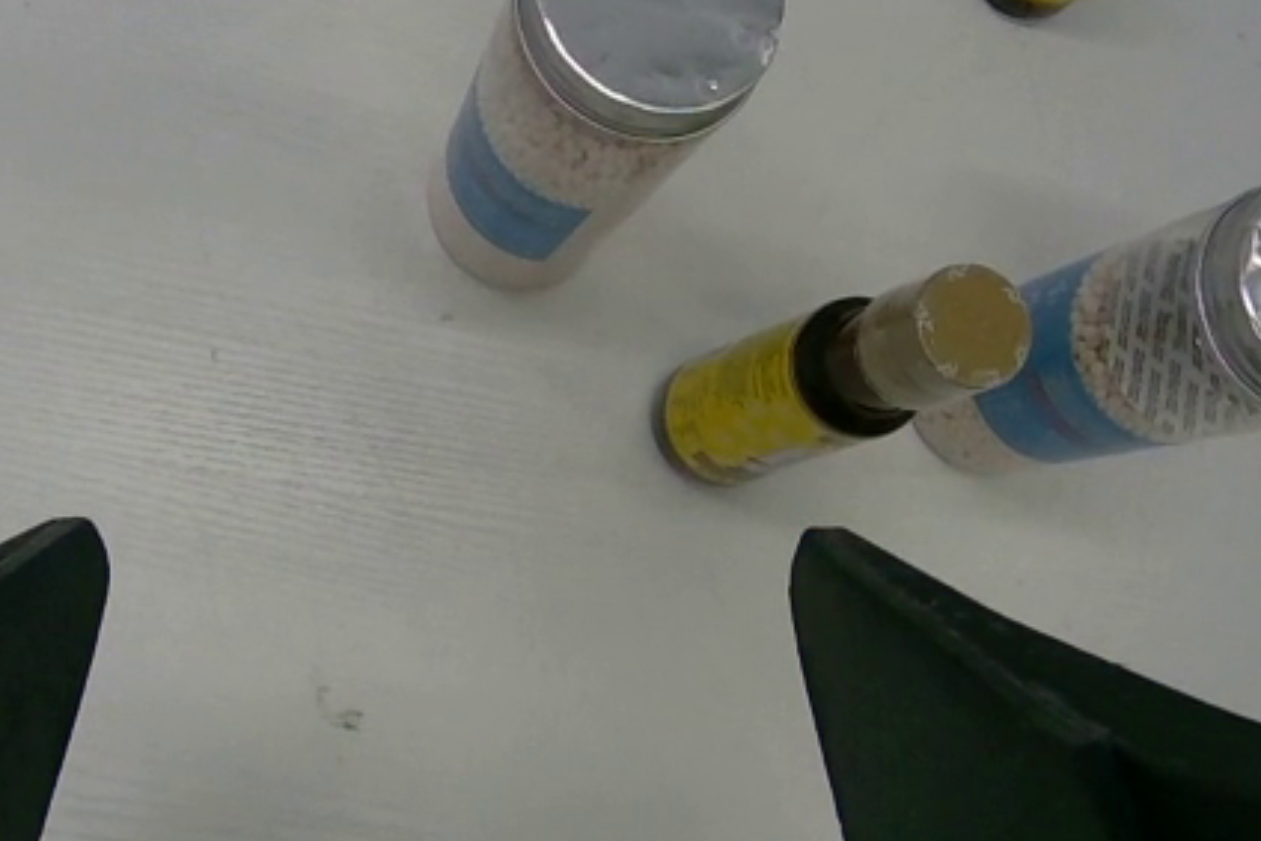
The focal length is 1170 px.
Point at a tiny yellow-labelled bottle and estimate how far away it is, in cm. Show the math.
Pixel: (822, 381)
Opposite edges: (819, 310), (863, 440)
Span in pixels = √((863 − 819)² + (440 − 310)²) = 137 px
Real span ≈ 3.3 cm
Depth = focal length × real span / span in pixels = 1170 × 3.3 / 137 = 28.2 cm
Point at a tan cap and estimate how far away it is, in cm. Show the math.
Pixel: (941, 337)
Opposite edges: (860, 364), (1023, 309)
Span in pixels = √((1023 − 860)² + (364 − 309)²) = 172 px
Real span ≈ 3.5 cm
Depth = focal length × real span / span in pixels = 1170 × 3.5 / 172 = 23.8 cm
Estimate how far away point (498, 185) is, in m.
0.304
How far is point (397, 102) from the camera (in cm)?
38.3
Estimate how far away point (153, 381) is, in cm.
35.4
